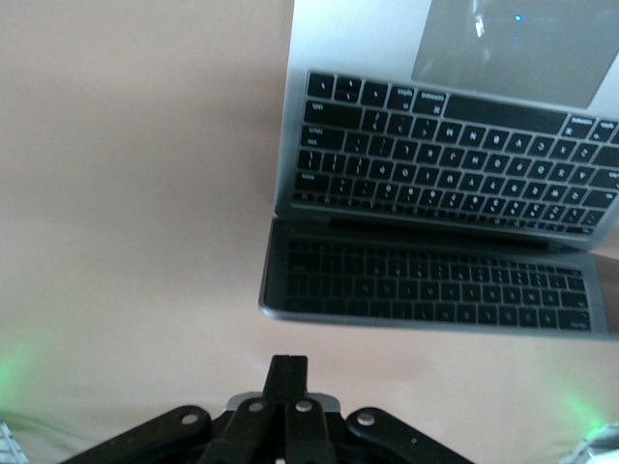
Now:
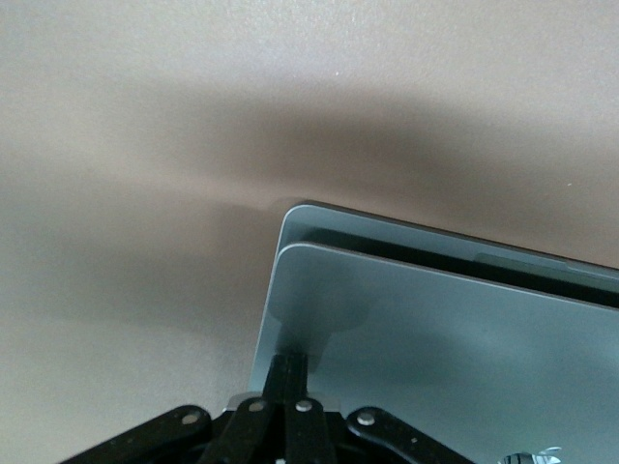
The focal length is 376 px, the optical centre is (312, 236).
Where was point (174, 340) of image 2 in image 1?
[225, 51]
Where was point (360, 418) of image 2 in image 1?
on the gripper
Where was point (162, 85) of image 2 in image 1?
out of view
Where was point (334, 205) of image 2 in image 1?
out of view
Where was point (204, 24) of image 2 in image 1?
out of view
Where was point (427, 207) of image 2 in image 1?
out of view
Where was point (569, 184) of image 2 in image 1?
out of view
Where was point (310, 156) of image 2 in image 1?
out of view
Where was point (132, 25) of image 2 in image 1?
out of view
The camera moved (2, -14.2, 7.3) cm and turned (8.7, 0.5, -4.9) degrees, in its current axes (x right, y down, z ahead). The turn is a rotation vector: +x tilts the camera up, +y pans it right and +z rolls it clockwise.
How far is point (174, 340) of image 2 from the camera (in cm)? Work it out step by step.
Match in image 1: (225, 51)
Lens distortion: small
With the camera's turn undone = (225, 51) rotated by (-8.7, -0.5, 4.9) degrees = (240, 111)
Parallax in y = 111 - 340 = -229 px
Pixels from centre = 111 - 236 = -125 px
Depth = (focal length · move down - pixels from centre · move ahead) / parallax = (376 · (-14.2) - (-125) · 7.3) / (-229) = (-5339.2 - (-912.5)) / (-229) = -4426.7 / (-229) = 19.3 cm
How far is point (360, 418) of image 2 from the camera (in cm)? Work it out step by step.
Match in image 1: it moves with the camera, so can't triangulate
Estimated depth ≈ 10.9 cm
